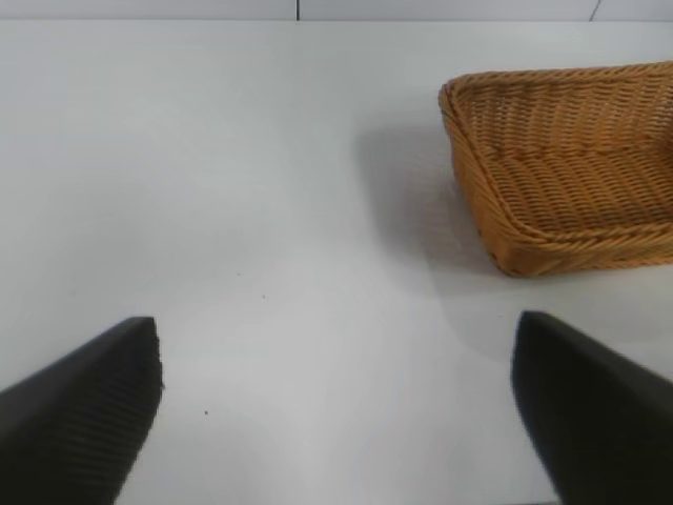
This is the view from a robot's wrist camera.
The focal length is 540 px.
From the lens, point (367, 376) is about fifteen inches away.
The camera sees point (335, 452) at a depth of fourteen inches.
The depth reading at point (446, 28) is twenty-seven inches.
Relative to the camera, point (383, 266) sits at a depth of eighteen inches.
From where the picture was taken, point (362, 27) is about twenty-seven inches away.
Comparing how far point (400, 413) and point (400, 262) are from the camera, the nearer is point (400, 413).
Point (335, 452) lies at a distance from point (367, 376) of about two inches.
